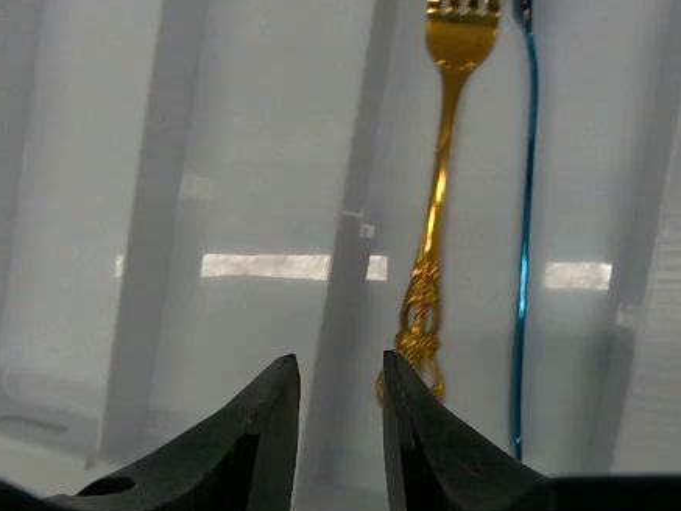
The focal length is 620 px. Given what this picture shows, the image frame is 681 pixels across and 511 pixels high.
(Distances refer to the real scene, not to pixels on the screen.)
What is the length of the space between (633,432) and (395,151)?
138mm

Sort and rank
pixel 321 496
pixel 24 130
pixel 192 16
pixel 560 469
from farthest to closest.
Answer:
pixel 24 130, pixel 192 16, pixel 321 496, pixel 560 469

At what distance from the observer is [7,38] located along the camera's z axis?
0.300 meters

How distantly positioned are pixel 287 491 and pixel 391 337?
120 mm

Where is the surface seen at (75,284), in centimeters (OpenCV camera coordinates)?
(-12.1, 1.3, 28.5)

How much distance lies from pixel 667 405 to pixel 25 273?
11.02 inches

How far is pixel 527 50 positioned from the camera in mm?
231

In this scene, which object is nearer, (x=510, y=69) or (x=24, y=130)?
(x=510, y=69)

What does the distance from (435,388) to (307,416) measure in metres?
0.055

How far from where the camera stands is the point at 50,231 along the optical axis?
28.9 centimetres

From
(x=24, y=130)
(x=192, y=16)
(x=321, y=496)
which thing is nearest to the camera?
(x=321, y=496)

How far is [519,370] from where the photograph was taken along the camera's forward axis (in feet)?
0.736

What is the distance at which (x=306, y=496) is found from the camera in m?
0.250

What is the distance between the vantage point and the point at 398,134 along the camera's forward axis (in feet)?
0.797

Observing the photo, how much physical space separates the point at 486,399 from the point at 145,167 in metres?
0.176

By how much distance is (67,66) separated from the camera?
289 mm

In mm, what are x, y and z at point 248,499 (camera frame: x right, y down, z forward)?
(-13, 34, 84)

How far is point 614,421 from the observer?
8.48 inches

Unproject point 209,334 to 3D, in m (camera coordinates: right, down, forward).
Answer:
(-0.056, 0.034, 0.264)

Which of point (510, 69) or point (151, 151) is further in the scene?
point (151, 151)

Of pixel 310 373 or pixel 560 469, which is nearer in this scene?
pixel 560 469

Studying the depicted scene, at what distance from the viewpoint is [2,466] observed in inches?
11.67

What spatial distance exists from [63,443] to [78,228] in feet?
0.314
